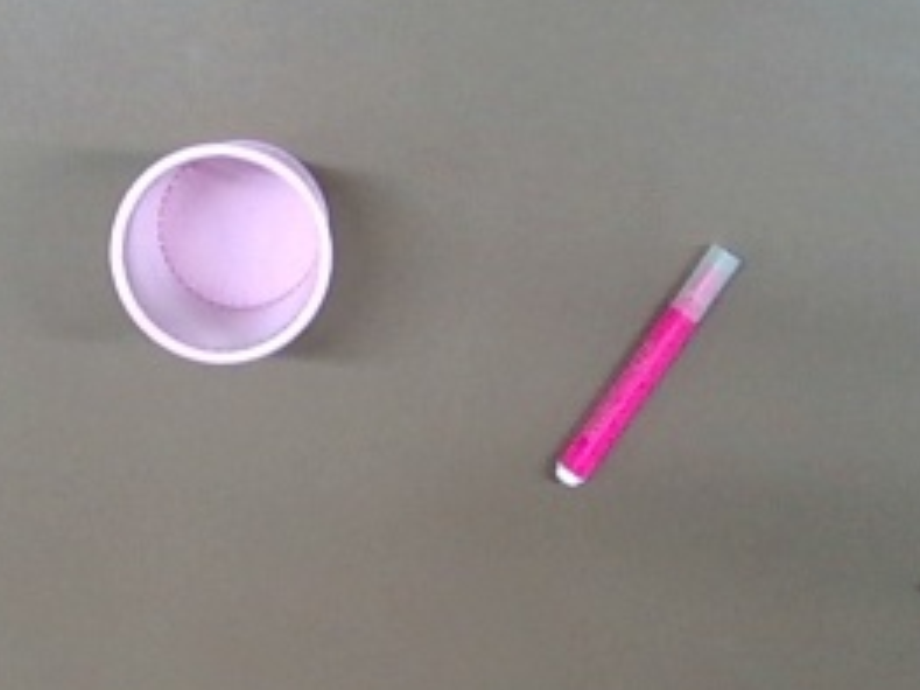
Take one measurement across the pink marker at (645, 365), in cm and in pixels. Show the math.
Physical span ≈ 13.4 cm
Edges: (563, 483), (727, 251)
Span in pixels = √((727 − 563)² + (483 − 251)²) = 284 px
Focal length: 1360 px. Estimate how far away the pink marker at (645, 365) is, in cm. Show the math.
Depth = focal length × physical span / span in pixels = 1360 × 13.4 / 284 = 64.2 cm
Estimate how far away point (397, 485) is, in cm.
67.2
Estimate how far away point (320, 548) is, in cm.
68.1
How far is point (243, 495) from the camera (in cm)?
67.7
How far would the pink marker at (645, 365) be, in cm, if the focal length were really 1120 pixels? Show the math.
Depth = focal length × physical span / span in pixels = 1120 × 13.4 / 284 = 52.8 cm
